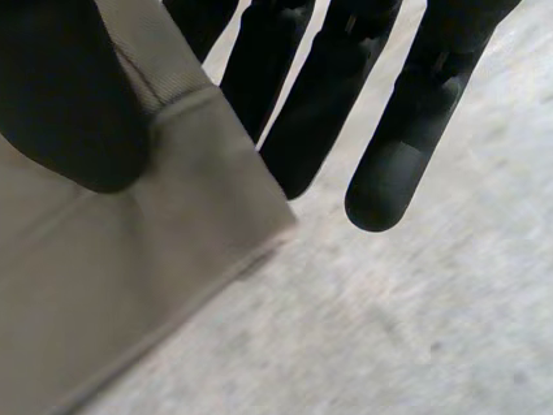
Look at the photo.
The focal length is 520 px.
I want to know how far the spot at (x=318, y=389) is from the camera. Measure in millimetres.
~688 millimetres

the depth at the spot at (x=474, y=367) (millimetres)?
~695 millimetres

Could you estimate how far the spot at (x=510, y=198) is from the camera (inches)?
~29.5 inches

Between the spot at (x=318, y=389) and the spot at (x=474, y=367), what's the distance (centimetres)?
~20.4 centimetres

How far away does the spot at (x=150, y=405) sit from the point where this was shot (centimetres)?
~68.3 centimetres

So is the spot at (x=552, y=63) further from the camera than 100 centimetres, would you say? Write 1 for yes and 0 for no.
0

